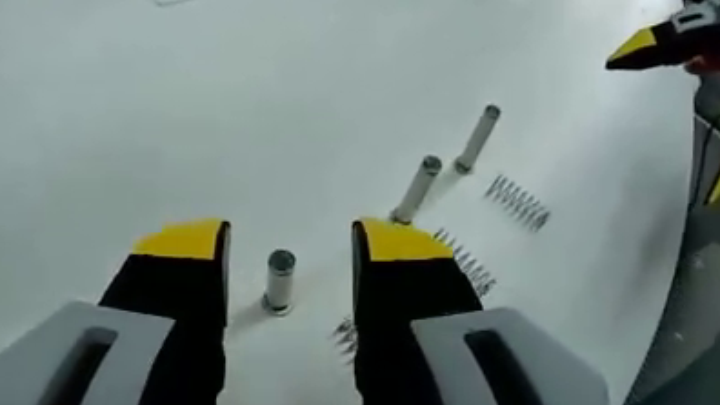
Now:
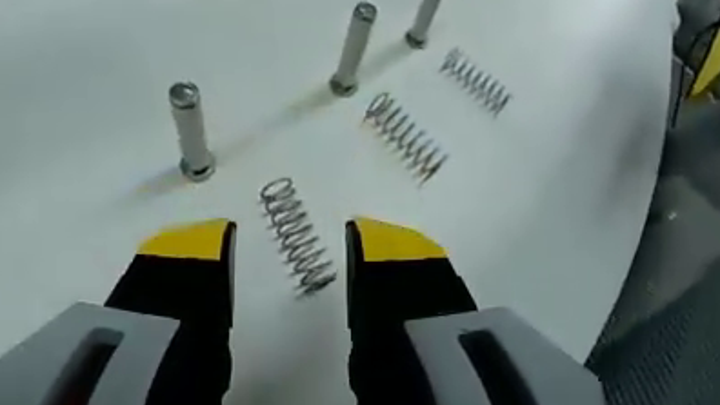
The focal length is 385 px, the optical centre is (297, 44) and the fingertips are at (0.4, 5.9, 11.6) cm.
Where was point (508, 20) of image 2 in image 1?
[544, 131]
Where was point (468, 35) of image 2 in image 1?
[509, 152]
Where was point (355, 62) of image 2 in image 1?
[416, 204]
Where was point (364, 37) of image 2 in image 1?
[427, 186]
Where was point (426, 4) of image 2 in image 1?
[475, 136]
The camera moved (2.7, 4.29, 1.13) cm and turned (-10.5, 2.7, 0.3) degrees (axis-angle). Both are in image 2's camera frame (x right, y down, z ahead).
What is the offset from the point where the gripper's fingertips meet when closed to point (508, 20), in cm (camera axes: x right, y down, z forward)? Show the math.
Match in image 1: (544, 131)
Lens distortion: too large to triangulate
Depth by eye ≈ 29.6 cm
Right of the camera ≈ 18.2 cm
Down from the camera ≈ -2.0 cm
Offset = (right, down, depth) - fingertips = (18.2, -2.0, 29.6) - (0.4, 5.9, 11.6) = (17.8, -7.9, 18.0) cm
Would closing now pinch that exact spot? no
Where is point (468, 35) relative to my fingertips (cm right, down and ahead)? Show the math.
Match in image 1: (509, 152)
Lens distortion: too large to triangulate
Depth by eye ≈ 27.4 cm
Right of the camera ≈ 13.0 cm
Down from the camera ≈ -0.7 cm
Offset = (right, down, depth) - fingertips = (13.0, -0.7, 27.4) - (0.4, 5.9, 11.6) = (12.6, -6.6, 15.8) cm
Would closing now pinch that exact spot? no
